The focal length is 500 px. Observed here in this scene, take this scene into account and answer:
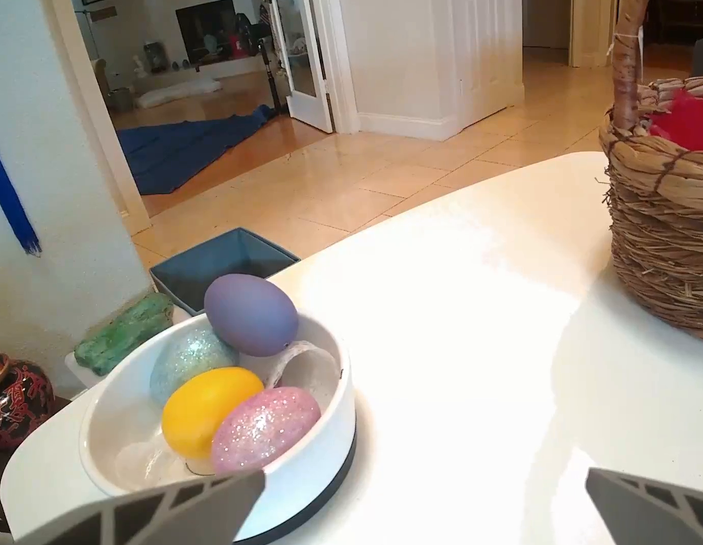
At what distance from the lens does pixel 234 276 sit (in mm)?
280

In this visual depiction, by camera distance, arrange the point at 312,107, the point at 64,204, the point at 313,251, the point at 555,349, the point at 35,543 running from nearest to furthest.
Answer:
the point at 35,543 → the point at 555,349 → the point at 64,204 → the point at 313,251 → the point at 312,107

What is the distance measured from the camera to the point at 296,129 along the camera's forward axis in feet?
13.001

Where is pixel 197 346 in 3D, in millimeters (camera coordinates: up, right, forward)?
(-39, -84, 273)

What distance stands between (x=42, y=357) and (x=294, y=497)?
52.35 inches

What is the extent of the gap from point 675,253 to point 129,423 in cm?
32.2

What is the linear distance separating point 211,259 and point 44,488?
1.424 meters

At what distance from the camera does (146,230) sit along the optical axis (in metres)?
2.759

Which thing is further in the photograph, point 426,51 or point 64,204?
point 426,51

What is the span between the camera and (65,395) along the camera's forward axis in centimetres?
134.0

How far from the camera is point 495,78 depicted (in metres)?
3.496

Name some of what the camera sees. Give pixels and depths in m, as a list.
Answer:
- bowl (309,457): 0.214 m

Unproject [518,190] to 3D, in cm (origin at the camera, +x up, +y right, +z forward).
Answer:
(8.9, 17.2, 50.9)

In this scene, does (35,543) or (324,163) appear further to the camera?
(324,163)

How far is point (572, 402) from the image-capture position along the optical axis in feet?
0.856

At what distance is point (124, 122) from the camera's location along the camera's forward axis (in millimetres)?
5168

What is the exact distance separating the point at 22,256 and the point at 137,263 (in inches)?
11.88

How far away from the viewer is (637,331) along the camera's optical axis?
11.81 inches
